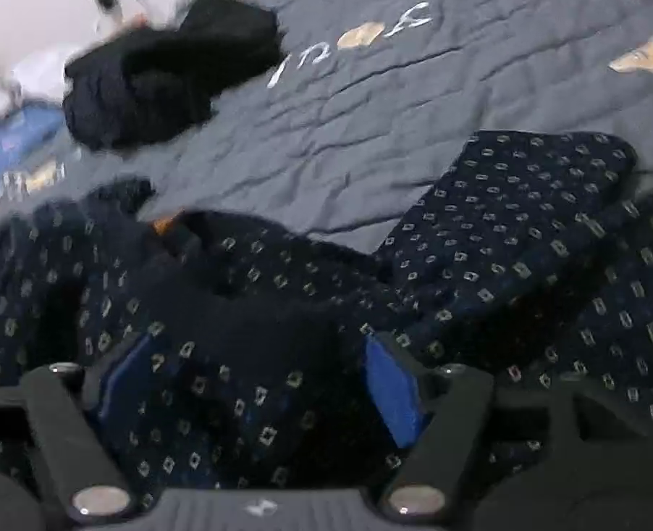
Operator: i need the depth for the grey quilted bedspread @ [556, 19]
I need it in inches. Answer in JSON.
Robot: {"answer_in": 15.0}
Operator: How much distance lies between the spot at [523, 32] and the grey quilted bedspread @ [556, 19], point to point, in inches? Answer in JSON.
Robot: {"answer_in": 1.2}
Operator: Guess how far the spot at [175, 187] is from the lens. I need it in inches. Answer in JSON.
Robot: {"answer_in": 18.9}
Operator: Need depth of the spot at [523, 32] from the camera. I need it in inches. Answer in JSON.
Robot: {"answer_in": 15.4}
Operator: Is the spot at [106, 107] farther from the camera than the spot at [43, 84], or is it the other way around? Answer in JSON.
Robot: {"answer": "spot at [43, 84]"}
